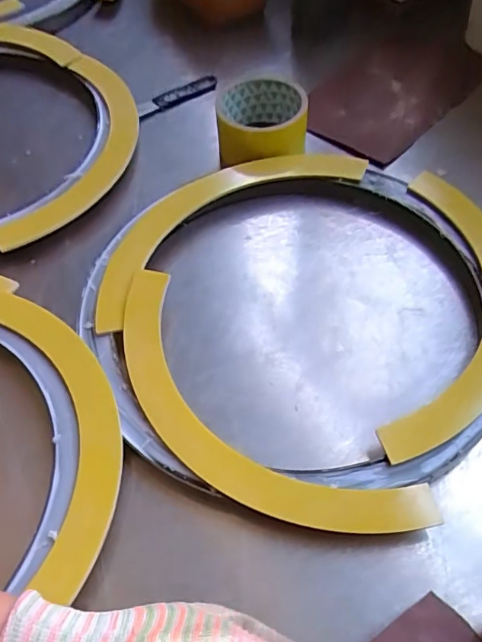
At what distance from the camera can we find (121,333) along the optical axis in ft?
1.335

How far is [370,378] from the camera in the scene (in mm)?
394

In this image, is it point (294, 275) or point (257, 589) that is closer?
point (257, 589)

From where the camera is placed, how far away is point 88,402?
1.187ft

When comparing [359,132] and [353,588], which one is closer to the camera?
[353,588]

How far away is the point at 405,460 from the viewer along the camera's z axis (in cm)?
32.9

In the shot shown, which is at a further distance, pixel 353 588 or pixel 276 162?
pixel 276 162

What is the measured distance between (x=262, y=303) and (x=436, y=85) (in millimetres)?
341

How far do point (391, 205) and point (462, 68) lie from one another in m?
0.229

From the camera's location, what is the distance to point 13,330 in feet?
1.355

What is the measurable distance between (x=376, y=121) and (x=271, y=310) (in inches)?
10.95

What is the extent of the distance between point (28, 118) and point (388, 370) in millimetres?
490

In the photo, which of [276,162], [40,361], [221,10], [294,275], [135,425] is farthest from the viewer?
[221,10]

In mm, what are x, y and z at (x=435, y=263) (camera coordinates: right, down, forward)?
(169, -42, 467)

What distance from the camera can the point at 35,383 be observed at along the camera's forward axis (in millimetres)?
388

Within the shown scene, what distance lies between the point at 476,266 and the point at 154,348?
27.2 centimetres

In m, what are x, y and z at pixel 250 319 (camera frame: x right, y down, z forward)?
(0.008, 0.005, 0.433)

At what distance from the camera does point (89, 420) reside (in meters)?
0.353

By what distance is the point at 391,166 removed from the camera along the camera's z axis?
1.789 feet

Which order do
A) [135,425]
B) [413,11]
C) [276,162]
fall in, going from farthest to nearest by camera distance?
[413,11], [276,162], [135,425]

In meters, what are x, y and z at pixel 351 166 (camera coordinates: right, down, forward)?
(0.103, -0.133, 0.523)

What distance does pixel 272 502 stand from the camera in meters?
0.310

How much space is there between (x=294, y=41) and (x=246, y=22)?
0.288ft
